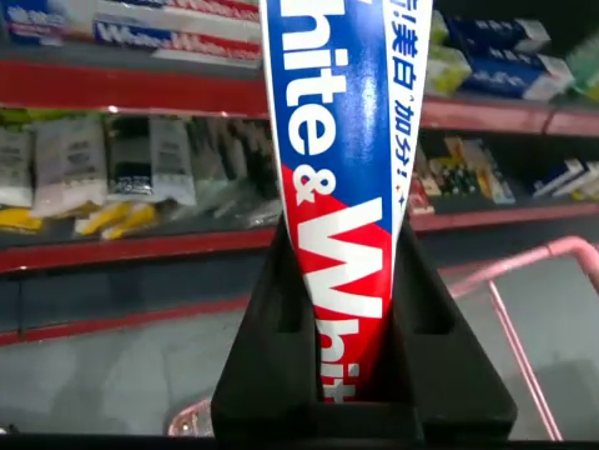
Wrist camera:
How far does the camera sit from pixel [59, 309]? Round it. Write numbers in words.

One hundred centimetres.

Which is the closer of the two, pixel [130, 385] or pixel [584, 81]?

Pixel [584, 81].

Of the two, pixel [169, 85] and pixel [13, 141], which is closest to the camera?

Pixel [169, 85].

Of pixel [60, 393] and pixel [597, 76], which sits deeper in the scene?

Pixel [60, 393].

